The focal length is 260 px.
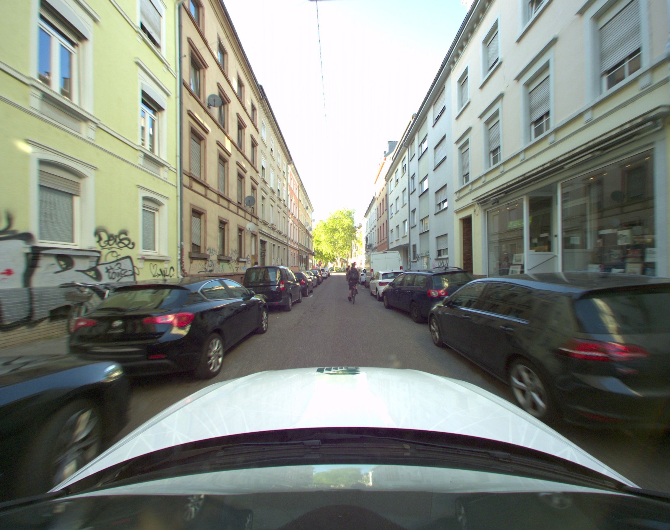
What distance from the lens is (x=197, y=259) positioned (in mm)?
11203

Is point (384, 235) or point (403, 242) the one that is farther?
point (384, 235)

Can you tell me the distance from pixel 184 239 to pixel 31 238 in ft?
17.2

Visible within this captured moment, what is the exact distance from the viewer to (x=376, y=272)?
46.2 ft

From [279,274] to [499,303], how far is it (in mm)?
7348

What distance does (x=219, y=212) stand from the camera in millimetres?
13377

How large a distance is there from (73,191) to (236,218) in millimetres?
9473

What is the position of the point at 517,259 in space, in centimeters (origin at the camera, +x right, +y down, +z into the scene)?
(690, -18, 995)

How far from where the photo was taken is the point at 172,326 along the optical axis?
3.35 m

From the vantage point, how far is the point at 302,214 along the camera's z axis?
146 feet

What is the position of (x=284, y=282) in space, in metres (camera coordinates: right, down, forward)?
(-1.82, 0.62, 9.43)

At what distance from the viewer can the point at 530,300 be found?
2.82 metres

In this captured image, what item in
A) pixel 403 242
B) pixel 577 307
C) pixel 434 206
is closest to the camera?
pixel 577 307

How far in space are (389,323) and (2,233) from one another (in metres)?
8.18

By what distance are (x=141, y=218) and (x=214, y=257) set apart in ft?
15.7

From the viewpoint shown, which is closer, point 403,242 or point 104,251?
point 104,251

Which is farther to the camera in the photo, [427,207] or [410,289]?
[427,207]

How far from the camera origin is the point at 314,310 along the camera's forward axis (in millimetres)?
9521

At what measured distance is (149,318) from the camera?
132 inches

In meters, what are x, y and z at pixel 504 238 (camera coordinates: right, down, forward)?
(7.25, -1.12, 11.26)

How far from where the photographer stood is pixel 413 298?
770 cm

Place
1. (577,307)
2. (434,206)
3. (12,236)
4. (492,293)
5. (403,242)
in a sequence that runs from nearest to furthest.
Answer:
1. (577,307)
2. (492,293)
3. (12,236)
4. (434,206)
5. (403,242)

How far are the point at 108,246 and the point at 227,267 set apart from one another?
24.0 ft
